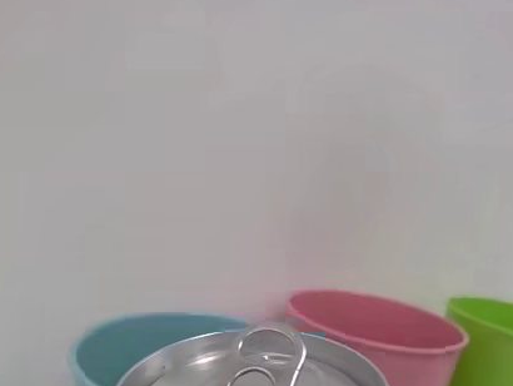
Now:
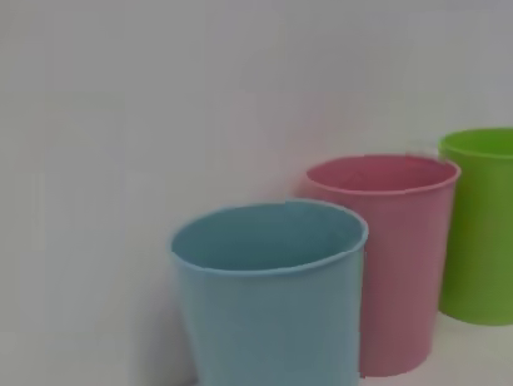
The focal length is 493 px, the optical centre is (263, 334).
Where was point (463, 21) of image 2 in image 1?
[490, 188]
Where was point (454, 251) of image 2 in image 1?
out of view
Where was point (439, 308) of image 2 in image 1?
out of view
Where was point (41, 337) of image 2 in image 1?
out of view
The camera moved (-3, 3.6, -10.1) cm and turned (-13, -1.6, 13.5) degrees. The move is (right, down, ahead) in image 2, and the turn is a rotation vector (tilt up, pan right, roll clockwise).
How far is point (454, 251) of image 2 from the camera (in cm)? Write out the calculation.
Match in image 1: out of view, so can't triangulate
Depth: about 63.6 cm
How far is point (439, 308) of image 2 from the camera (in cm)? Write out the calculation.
Match in image 1: out of view, so can't triangulate
Depth: about 70.3 cm
